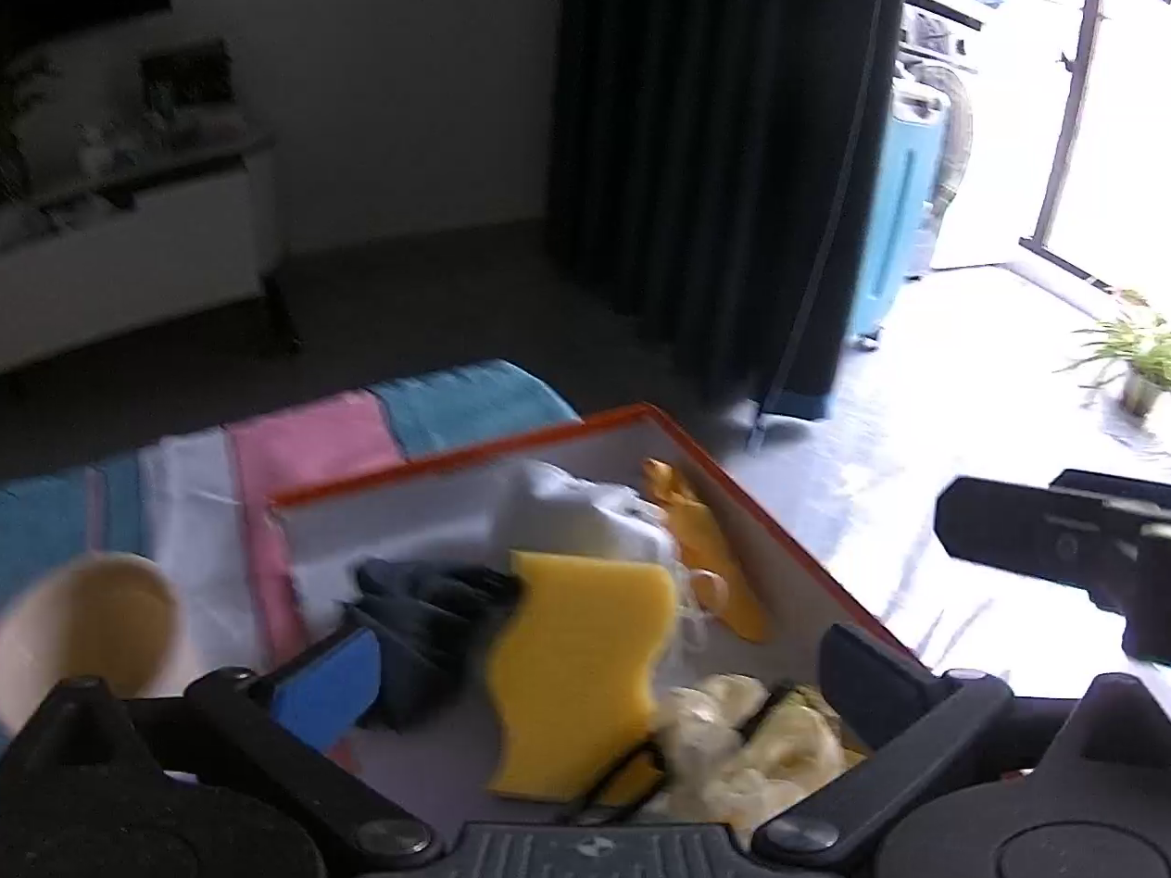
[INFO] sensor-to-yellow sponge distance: 25.9 cm.
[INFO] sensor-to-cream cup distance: 20.5 cm.
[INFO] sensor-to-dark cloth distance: 28.4 cm.
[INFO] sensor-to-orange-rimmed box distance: 33.3 cm.
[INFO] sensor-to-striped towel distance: 42.9 cm.
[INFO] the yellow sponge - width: 6.5 cm.
